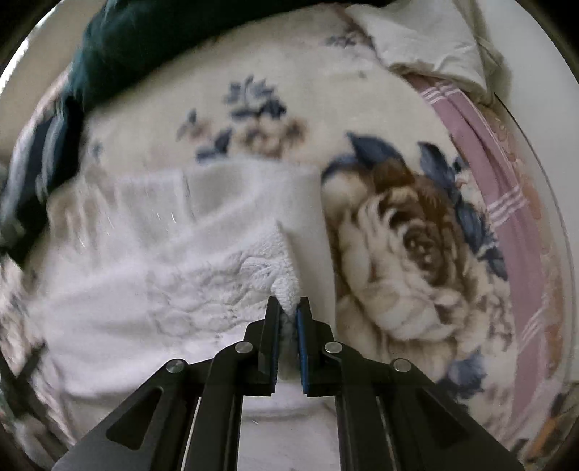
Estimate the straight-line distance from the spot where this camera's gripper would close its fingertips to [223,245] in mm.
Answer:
54

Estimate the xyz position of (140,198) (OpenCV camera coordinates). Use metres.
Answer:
(-0.129, -0.041, 0.165)

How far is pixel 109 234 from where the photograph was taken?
0.171 meters

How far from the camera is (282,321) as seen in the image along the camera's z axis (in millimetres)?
100

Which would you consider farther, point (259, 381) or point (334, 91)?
point (334, 91)

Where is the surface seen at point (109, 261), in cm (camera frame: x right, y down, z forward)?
(-16.9, 1.6, 16.4)

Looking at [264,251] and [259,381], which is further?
[264,251]

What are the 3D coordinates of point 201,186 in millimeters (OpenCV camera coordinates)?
(-62, -42, 151)

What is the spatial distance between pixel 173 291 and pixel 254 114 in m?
0.176

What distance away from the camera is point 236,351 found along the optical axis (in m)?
0.073

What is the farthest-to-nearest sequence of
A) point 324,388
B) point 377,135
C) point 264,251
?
point 377,135 → point 264,251 → point 324,388

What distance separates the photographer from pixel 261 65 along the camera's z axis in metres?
0.208

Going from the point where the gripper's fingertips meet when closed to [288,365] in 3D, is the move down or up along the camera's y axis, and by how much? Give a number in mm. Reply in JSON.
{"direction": "down", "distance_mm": 24}

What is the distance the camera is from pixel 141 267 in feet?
0.494

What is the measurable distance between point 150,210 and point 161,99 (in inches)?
6.84

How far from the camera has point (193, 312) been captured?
13.5 centimetres

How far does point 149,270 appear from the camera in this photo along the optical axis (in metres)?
0.147

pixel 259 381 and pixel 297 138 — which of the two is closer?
pixel 259 381

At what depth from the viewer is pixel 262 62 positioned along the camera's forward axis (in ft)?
0.685

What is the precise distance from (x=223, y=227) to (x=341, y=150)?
0.395ft

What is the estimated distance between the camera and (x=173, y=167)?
18.7 centimetres

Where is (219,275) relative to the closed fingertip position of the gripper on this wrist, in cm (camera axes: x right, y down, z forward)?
(-4.1, -1.8, 0.1)

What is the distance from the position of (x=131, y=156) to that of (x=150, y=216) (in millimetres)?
107

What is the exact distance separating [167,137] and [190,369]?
227 mm

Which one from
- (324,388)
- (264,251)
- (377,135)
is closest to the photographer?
(324,388)

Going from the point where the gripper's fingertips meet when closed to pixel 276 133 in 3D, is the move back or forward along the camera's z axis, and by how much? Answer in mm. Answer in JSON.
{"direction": "forward", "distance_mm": 57}
